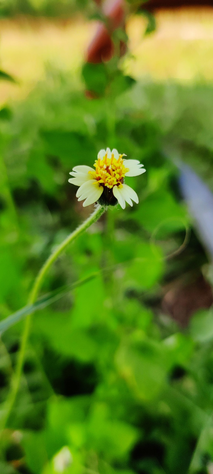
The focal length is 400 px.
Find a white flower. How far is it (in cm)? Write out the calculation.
Pixel: (106, 180)
Opposite edges: (72, 184), (145, 169)
Size in the image = sqrt((145 - 72)^2 + (184 - 169)^2) = 75 px
True size: about 1.4 cm
Depth = focal length * true size / size in the image = 400 * 1.4 / 75 = 7.5 cm
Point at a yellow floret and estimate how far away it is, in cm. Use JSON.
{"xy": [109, 171], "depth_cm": 7.9}
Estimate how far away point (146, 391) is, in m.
0.117
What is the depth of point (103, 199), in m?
0.076
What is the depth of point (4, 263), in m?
0.114
